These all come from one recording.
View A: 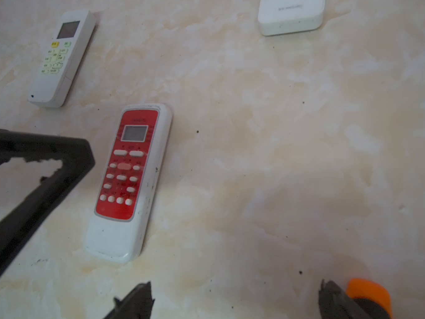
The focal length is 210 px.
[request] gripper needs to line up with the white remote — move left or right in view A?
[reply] left
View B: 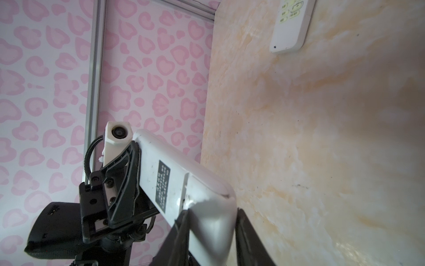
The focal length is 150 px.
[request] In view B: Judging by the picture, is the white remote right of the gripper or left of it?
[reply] right
